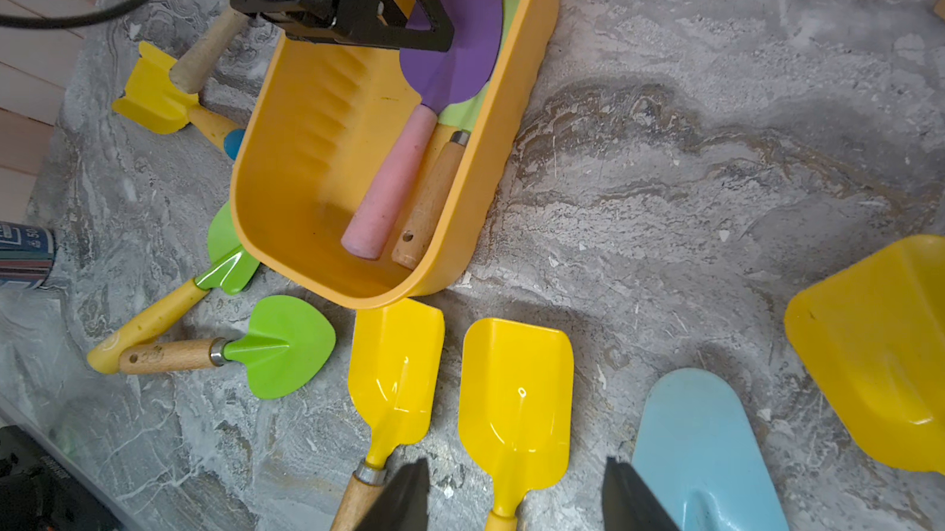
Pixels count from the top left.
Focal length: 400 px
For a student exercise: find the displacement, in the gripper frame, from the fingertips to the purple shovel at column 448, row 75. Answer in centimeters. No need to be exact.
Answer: Left: 5 cm, then up: 7 cm, then forward: 24 cm
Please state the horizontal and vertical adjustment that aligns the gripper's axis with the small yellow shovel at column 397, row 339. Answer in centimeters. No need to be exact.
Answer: Left: 8 cm, then down: 7 cm
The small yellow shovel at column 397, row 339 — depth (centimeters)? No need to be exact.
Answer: 26 cm
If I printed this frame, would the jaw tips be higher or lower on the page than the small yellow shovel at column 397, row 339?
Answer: Lower
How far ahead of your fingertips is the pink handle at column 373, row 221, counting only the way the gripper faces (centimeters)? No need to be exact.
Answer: 18 cm
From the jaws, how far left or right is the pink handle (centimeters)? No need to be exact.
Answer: Left: 10 cm
